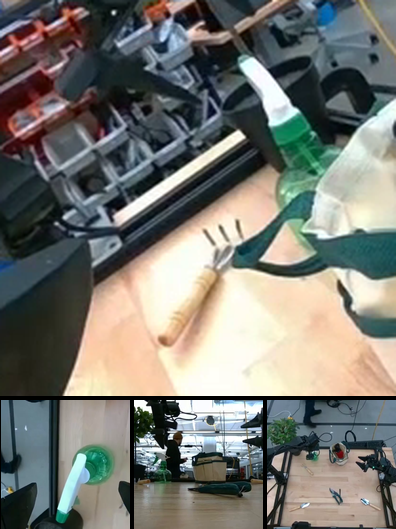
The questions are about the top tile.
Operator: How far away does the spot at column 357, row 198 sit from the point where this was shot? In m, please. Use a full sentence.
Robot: The z-distance from the camera to the spot at column 357, row 198 is 0.311 m.
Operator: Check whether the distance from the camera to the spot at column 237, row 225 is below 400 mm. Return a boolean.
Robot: false
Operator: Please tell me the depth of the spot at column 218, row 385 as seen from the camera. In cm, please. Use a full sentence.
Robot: In this image, the depth of the spot at column 218, row 385 is roughly 46.3 cm.
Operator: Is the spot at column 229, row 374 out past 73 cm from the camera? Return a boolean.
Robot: false
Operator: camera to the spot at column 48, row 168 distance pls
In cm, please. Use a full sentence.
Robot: The spot at column 48, row 168 appears at a camera distance of 236.3 cm.
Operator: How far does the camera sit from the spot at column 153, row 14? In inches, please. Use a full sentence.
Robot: The range from the camera to the spot at column 153, row 14 is 90.8 in.
